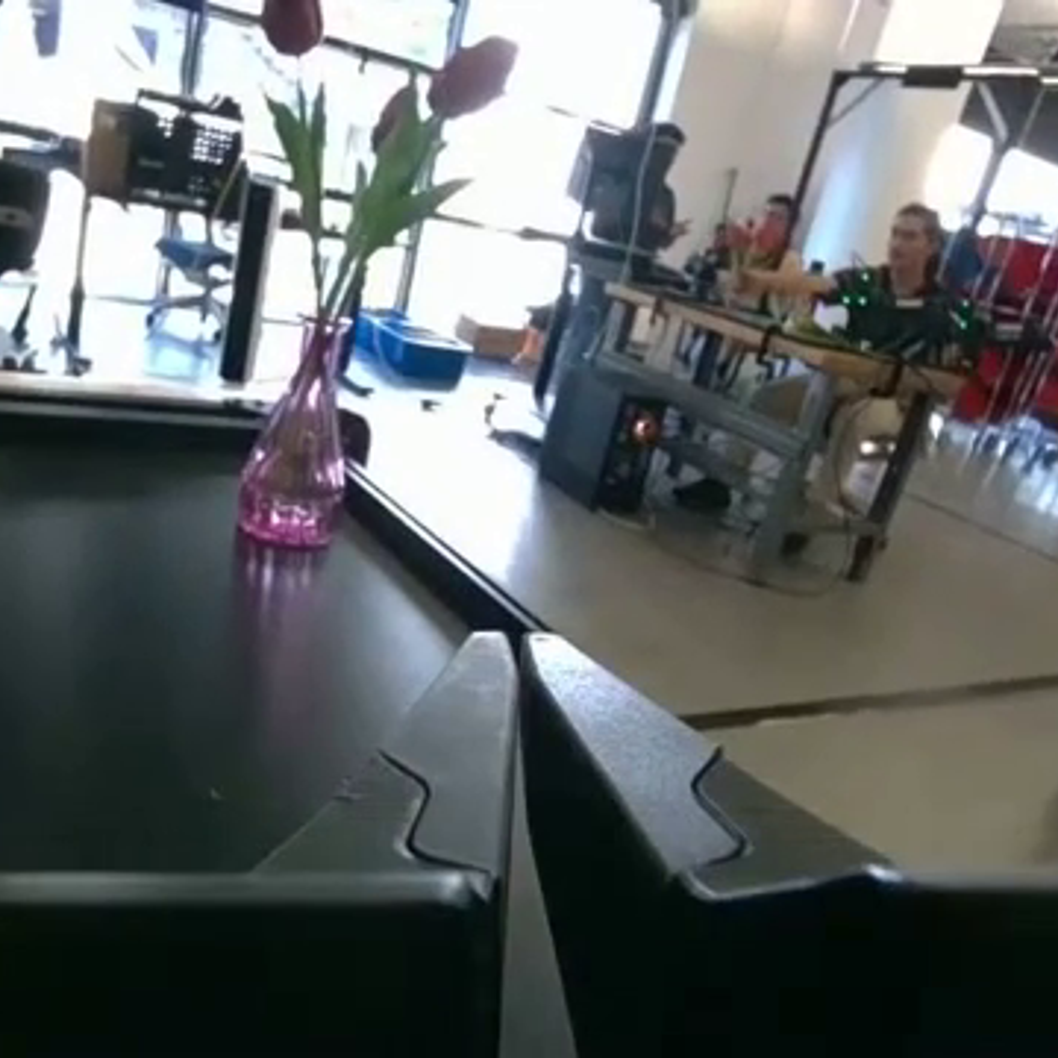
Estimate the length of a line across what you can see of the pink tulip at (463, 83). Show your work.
Actual span: about 5.5 cm
Edges: (430, 100), (516, 56)
Span in pixels = sqrt((516 - 430)^2 + (100 - 56)^2) = 97 px
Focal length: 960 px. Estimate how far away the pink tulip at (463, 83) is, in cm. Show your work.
Depth = focal length * actual span / span in pixels = 960 * 5.5 / 97 = 54.4 cm
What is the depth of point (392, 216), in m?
0.558
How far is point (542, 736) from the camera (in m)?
0.089
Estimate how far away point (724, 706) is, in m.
2.367
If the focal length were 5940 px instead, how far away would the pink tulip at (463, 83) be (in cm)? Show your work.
Depth = focal length * actual span / span in pixels = 5940 * 5.5 / 97 = 336.8 cm
